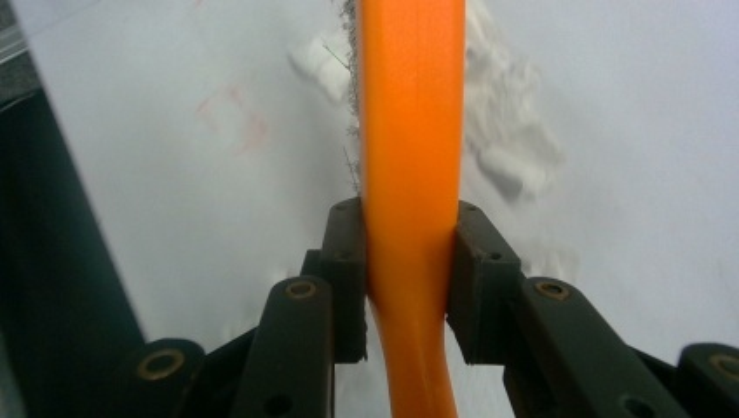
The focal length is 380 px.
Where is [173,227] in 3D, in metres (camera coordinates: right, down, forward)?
(-0.115, 0.011, 0.222)

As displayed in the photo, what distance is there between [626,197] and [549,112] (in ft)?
0.208

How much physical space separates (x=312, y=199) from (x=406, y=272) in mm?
139

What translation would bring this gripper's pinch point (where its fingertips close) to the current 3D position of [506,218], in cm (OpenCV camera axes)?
(6.7, -0.1, 9.8)

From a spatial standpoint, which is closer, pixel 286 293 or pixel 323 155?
pixel 286 293

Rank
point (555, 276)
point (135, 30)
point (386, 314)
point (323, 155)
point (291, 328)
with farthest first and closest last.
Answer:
1. point (135, 30)
2. point (323, 155)
3. point (555, 276)
4. point (386, 314)
5. point (291, 328)

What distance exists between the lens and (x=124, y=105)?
24.3 cm

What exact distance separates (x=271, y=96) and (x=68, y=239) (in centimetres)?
15.6

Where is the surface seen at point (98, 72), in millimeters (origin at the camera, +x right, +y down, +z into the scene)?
(-179, -91, 250)

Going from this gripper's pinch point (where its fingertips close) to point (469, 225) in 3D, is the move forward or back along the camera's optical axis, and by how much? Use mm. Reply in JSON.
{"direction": "back", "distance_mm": 22}

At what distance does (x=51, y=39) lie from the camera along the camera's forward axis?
0.258m

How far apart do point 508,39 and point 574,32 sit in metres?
0.040

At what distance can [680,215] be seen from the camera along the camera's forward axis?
205 mm

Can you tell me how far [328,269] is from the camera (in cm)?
7.6

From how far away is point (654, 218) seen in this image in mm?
205

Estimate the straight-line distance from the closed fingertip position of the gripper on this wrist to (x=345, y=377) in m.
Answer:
0.118

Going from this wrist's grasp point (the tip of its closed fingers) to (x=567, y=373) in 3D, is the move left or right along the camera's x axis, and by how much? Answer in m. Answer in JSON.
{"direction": "right", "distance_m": 0.019}

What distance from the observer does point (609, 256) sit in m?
0.202

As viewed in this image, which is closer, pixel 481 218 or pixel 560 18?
pixel 481 218

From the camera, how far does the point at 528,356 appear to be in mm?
68

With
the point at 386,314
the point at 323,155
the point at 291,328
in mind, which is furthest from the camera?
the point at 323,155

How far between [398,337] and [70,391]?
0.228 m

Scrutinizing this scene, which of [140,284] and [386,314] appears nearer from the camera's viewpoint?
[386,314]

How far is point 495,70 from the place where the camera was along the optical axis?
23.1 cm

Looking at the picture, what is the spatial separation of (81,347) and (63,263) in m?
0.053

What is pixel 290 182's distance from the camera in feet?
0.732

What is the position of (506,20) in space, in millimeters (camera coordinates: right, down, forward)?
(87, -119, 238)
